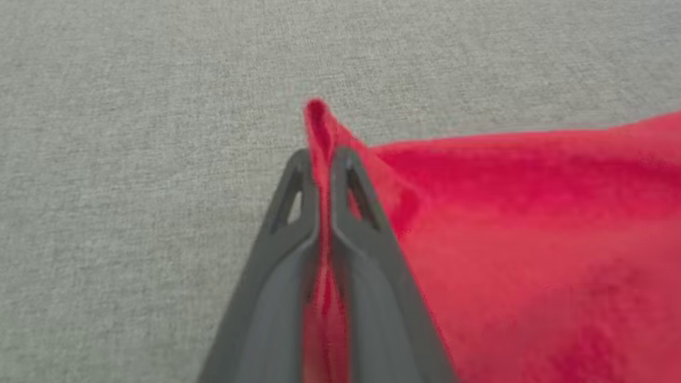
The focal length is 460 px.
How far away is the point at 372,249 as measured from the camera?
3.09 inches

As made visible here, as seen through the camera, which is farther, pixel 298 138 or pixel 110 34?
pixel 110 34

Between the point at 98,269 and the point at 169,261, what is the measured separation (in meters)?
0.021

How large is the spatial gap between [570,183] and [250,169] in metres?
0.108

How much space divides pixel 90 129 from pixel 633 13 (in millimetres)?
252

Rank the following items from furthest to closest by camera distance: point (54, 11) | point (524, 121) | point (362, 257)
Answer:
point (54, 11) > point (524, 121) > point (362, 257)

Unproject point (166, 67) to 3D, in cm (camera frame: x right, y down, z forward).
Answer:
(-7.7, -5.5, 19.7)

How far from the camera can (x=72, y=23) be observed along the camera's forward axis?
219 millimetres

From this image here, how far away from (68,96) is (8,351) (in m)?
0.104

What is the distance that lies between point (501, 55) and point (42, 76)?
20.2 cm

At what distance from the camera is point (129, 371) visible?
12.8cm

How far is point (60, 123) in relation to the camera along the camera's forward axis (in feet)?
0.584

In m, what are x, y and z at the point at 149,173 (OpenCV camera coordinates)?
(-0.068, -0.007, 0.163)

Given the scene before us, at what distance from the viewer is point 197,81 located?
190 mm

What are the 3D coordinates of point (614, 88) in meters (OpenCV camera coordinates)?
(0.112, -0.042, 0.184)

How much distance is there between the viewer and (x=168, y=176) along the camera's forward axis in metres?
0.163

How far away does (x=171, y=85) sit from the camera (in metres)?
0.189

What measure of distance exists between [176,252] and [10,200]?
66 millimetres

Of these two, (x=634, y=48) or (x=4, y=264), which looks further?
(x=634, y=48)

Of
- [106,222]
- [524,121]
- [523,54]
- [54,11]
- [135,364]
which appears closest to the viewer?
[135,364]

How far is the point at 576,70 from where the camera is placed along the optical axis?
0.190 metres

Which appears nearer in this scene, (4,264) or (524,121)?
(4,264)

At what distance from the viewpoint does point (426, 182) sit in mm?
153
